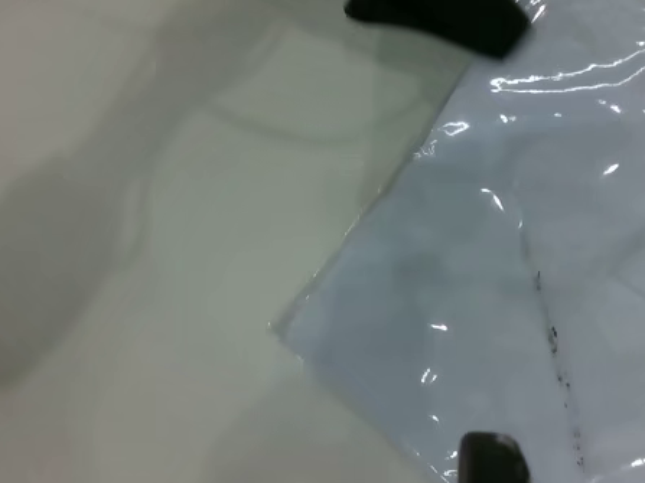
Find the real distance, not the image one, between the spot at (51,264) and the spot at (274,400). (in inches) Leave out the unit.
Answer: 7.0
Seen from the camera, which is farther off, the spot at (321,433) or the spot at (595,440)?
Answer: spot at (321,433)
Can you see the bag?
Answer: yes
